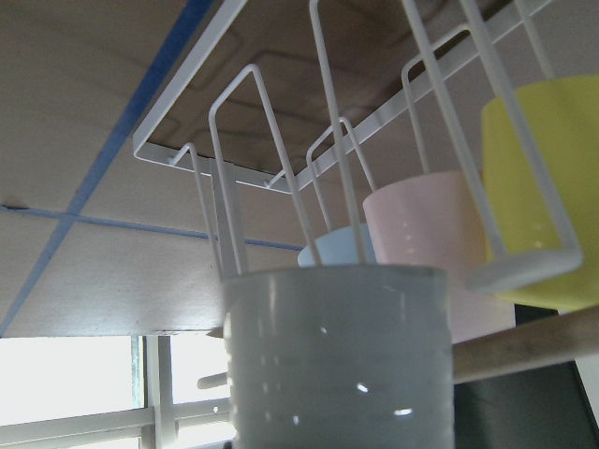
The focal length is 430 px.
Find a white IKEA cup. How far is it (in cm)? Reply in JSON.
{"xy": [340, 350], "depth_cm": 11.0}
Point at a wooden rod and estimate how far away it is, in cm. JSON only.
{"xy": [552, 340], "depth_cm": 13.0}
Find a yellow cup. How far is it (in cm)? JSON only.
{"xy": [560, 108], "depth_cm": 15.5}
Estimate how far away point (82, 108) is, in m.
0.244
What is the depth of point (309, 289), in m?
0.113
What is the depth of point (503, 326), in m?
0.192
